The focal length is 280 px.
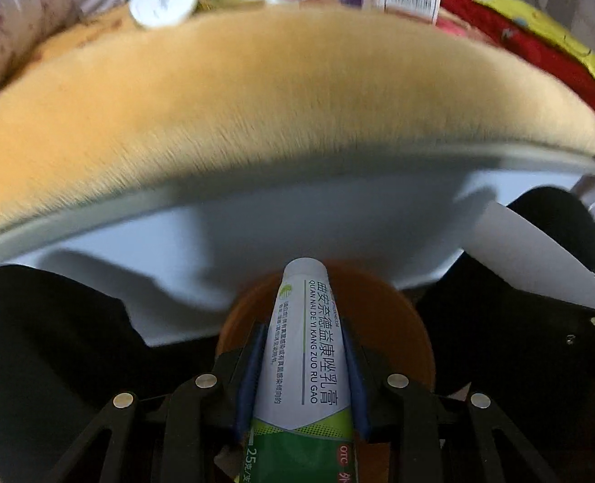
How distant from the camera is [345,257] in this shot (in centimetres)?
31.6

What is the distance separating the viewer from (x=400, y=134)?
13.6cm

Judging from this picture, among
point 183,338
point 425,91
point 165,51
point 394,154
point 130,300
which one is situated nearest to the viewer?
point 165,51

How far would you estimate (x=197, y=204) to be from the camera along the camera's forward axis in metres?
0.176

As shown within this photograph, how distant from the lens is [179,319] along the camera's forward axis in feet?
1.132

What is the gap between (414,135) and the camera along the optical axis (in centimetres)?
13.9

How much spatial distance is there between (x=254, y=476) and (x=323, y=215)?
19.6cm

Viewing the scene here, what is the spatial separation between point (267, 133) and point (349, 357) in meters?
0.098

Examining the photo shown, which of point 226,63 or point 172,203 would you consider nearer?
point 226,63

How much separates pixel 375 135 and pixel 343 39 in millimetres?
54

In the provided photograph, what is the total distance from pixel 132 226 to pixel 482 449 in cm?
21.6

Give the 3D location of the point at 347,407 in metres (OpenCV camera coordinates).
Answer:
(0.016, 0.053, 0.077)

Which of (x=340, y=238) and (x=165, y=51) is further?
(x=340, y=238)

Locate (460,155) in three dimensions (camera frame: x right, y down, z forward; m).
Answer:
(0.117, -0.065, 0.171)

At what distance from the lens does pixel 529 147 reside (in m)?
0.179

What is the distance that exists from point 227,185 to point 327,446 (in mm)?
126

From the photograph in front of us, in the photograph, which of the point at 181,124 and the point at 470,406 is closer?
the point at 470,406

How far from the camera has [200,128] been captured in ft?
0.349

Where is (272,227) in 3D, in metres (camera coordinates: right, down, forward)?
(-0.020, -0.011, 0.225)

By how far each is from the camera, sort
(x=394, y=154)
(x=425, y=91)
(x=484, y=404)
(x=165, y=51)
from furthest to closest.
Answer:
(x=394, y=154) → (x=425, y=91) → (x=165, y=51) → (x=484, y=404)

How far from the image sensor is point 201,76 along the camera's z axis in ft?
0.324

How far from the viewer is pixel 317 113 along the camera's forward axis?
11.8 cm

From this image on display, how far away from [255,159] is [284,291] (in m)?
0.063
